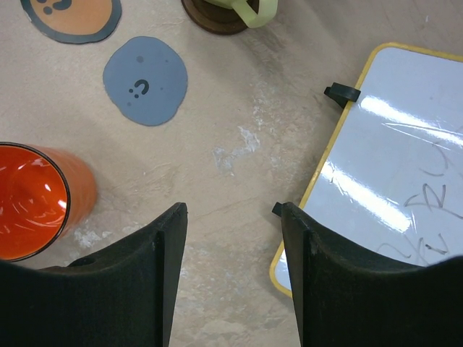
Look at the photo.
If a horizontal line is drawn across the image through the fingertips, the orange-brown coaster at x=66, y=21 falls above it.
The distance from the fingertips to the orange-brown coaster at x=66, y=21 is 26.9 cm.
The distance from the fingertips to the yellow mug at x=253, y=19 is 17.2 cm.
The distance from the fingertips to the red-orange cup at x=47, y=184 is 22.5 cm.
